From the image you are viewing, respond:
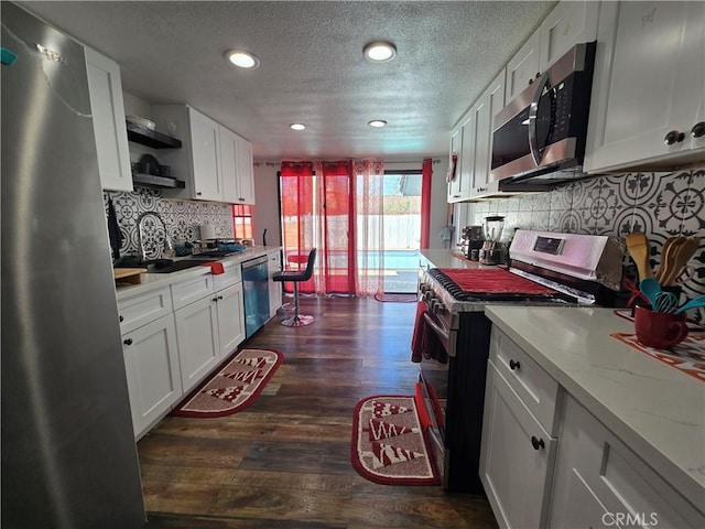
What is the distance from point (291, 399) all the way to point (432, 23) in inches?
94.3

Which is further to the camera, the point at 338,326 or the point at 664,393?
the point at 338,326

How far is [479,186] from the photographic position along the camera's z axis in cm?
216

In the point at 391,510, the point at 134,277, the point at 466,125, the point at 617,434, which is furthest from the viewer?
the point at 466,125

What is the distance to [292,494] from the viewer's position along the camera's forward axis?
136 cm

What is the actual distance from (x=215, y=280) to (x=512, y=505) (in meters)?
2.28

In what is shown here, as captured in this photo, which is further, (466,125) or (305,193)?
(305,193)

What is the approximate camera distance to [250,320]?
2984mm

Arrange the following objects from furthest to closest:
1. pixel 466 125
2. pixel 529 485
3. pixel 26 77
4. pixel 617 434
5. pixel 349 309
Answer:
pixel 349 309
pixel 466 125
pixel 529 485
pixel 26 77
pixel 617 434

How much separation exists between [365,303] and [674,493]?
3.93m

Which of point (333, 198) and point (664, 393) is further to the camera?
point (333, 198)

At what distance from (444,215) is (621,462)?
428cm

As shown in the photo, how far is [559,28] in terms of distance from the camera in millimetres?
1225

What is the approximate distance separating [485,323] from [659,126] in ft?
2.61

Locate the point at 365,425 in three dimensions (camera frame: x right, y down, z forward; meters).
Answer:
(0.08, 1.02, 1.80)

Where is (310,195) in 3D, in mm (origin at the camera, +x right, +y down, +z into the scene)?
(-674, -1093, 4523)

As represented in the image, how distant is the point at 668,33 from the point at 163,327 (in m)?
2.45

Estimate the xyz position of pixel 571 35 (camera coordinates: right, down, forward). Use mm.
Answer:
(870, -910, 1134)

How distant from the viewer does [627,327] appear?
943mm

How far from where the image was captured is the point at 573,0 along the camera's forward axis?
1117 mm

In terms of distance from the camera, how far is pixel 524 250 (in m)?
1.78

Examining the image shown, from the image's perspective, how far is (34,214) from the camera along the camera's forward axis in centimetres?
76

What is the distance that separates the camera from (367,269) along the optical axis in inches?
185
